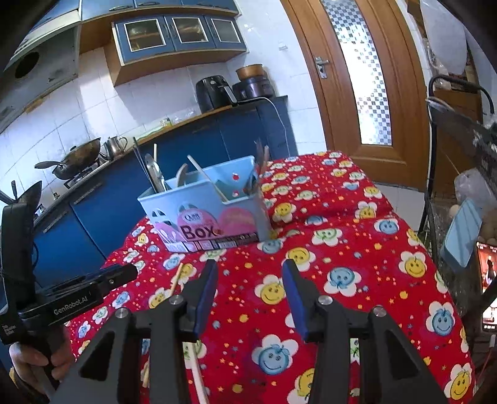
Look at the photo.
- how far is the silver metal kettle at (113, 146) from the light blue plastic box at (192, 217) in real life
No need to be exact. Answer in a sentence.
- The light blue plastic box at (192, 217) and the silver metal kettle at (113, 146) are 1068 mm apart.
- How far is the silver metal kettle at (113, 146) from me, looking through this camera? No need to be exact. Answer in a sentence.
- The camera sees the silver metal kettle at (113, 146) at a depth of 890 mm.
